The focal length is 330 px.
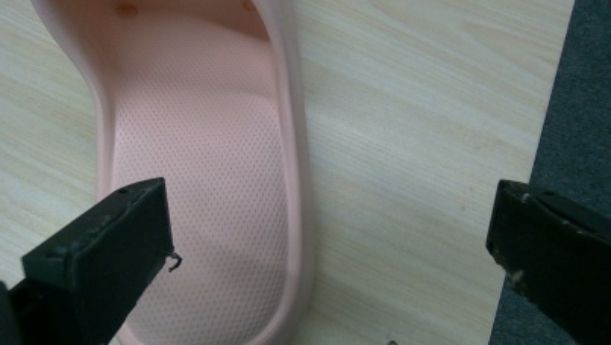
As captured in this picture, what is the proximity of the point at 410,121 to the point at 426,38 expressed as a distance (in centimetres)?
5.7

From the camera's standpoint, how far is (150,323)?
12.8 centimetres

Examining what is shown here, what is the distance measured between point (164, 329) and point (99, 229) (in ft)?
0.27

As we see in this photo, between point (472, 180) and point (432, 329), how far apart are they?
0.07 meters

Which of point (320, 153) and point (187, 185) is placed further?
point (320, 153)

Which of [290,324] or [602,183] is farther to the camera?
[602,183]

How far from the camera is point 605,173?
2.858 ft

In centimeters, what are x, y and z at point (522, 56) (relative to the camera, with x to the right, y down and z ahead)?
(12.8, -6.9, 19.4)

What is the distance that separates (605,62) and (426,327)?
121.5 centimetres

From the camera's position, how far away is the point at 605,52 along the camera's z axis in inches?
38.28

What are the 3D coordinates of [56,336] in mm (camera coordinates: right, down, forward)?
(-44, 29, 58)

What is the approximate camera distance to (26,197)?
15.7cm

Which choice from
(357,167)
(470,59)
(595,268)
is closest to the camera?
(595,268)

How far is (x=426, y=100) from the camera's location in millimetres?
182

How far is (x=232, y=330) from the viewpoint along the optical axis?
0.13 metres

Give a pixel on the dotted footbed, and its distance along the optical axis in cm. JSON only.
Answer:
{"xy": [205, 185], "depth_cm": 14.3}

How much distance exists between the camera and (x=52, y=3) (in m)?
0.11

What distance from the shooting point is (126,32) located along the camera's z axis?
164 millimetres
